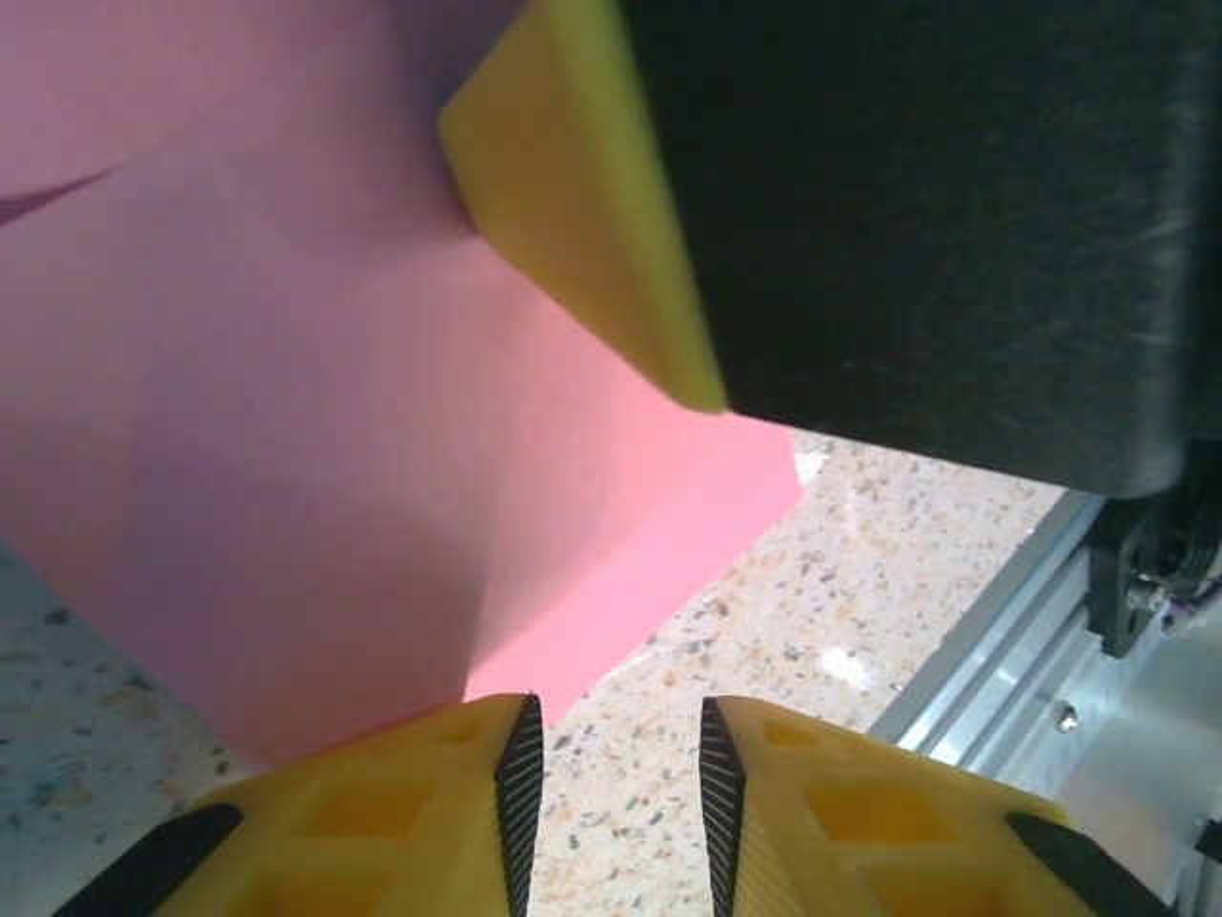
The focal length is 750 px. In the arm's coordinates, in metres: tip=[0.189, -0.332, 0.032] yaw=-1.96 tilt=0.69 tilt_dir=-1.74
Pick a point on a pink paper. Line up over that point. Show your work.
Pink paper: pixel (319, 459)
Going straight down, the gripper lands at: (531, 654)
Error right in the image ≈ -0.026 m
Error up in the image ≈ 0.036 m
Image right, in the arm's axes = (cos(yaw), sin(yaw)) = (cos(-1.96), sin(-1.96)) = (-0.379, -0.925)
Image up, in the arm's axes = (-sin(yaw), cos(yaw)) = (0.925, -0.379)
Move = error right * image right + error up * image up = -0.026 * (-0.379, -0.925) + 0.036 * (0.925, -0.379) = (0.043, 0.010) m
Goal = tip + move = (0.189, -0.332) + (0.043, 0.010) = (0.232, -0.322) m
Length of the move = sqrt(0.043^2 + 0.010^2) = 0.044 m
Lined up before the move (within 0.02 m)? 0.044 >= 0.02, so no
